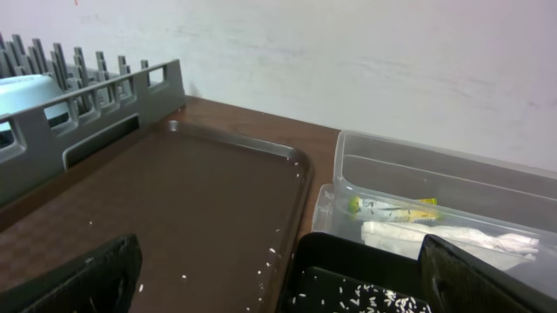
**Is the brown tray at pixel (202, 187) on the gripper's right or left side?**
left

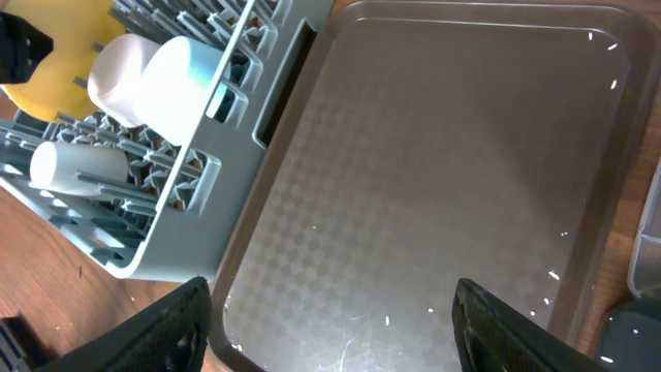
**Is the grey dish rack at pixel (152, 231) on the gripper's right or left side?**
left

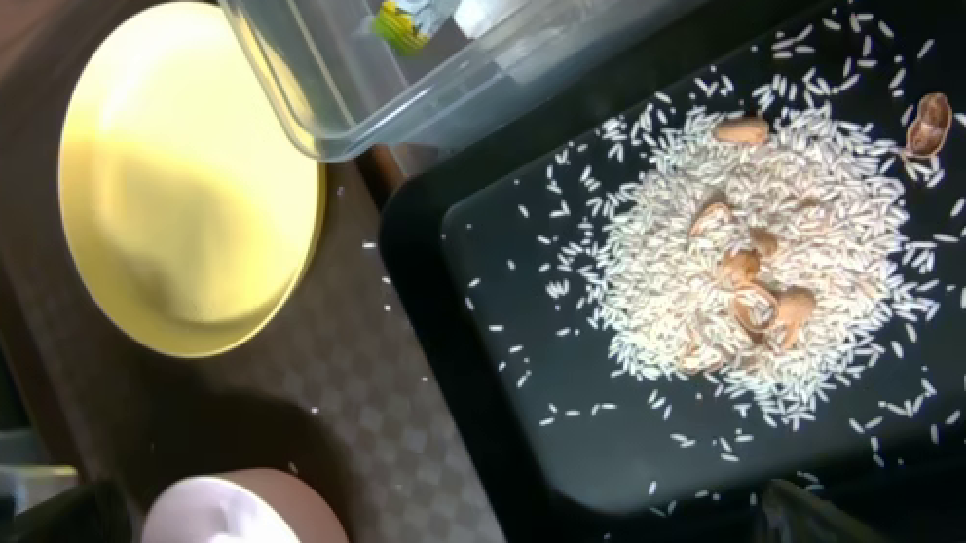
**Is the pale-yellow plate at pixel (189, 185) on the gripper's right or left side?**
left

